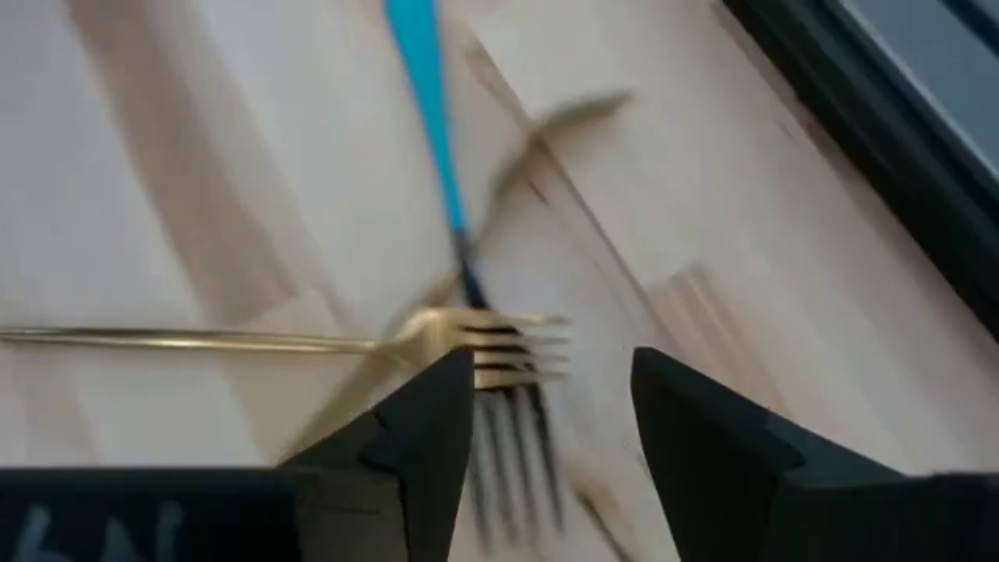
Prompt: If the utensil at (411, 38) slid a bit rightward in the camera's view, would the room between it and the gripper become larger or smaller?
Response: Smaller

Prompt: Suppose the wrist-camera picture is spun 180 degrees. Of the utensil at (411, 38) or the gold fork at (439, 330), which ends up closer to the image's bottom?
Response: The utensil

